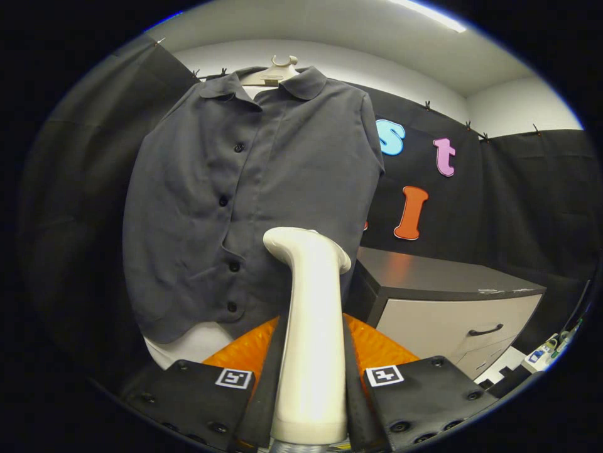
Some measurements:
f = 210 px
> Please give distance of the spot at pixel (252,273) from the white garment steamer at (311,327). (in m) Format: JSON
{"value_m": 0.211}
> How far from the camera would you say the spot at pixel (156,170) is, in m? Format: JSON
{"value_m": 0.288}
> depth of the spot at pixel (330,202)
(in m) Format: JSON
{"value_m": 0.304}
